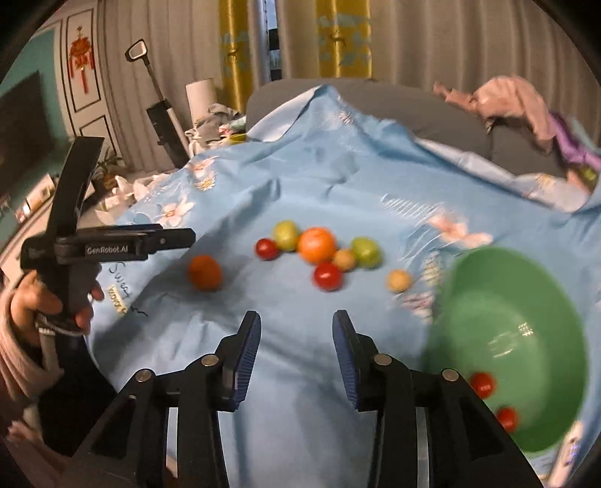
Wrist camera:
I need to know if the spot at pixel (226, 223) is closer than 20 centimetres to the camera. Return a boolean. False
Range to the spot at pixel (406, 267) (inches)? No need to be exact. I'd estimate 11 inches.
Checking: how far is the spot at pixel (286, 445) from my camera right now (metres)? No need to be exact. Looks like 0.14 metres.
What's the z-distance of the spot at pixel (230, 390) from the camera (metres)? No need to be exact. Close to 0.07 metres.
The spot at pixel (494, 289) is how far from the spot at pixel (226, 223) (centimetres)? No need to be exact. I'd say 36 centimetres.
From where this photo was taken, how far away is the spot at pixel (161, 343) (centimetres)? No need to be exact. 19 centimetres or so.
